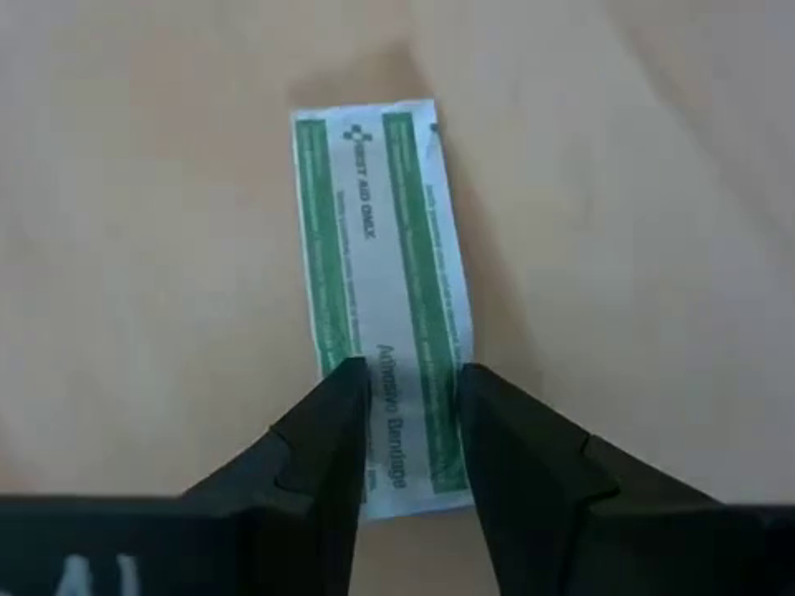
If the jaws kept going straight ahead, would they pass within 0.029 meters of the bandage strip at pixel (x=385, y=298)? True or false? True
